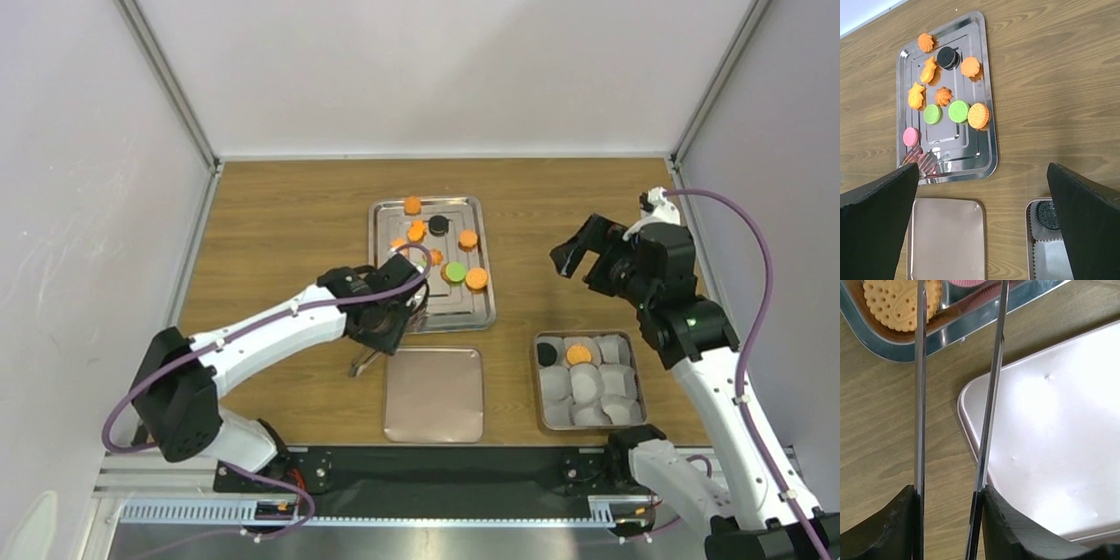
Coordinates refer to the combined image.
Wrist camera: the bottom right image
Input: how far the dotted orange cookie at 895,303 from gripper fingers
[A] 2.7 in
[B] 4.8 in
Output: B
